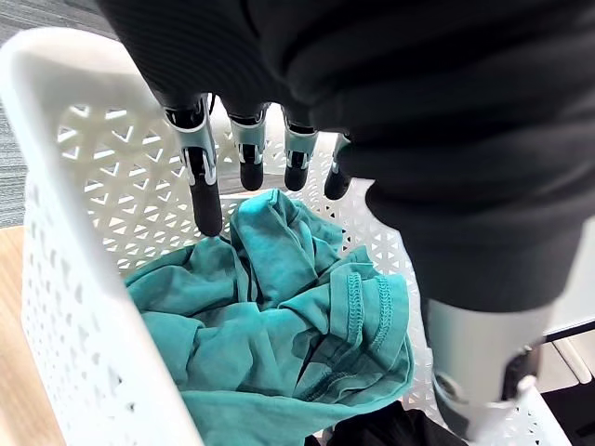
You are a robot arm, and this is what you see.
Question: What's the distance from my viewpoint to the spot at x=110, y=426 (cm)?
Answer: 7.9cm.

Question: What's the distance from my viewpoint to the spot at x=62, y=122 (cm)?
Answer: 8.1cm.

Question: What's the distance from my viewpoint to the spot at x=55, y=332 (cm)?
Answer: 9.9cm.

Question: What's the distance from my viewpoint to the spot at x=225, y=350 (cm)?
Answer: 15.2cm.

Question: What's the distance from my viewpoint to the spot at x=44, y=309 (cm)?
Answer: 10.4cm.

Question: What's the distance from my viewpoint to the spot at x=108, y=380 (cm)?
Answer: 7.6cm.

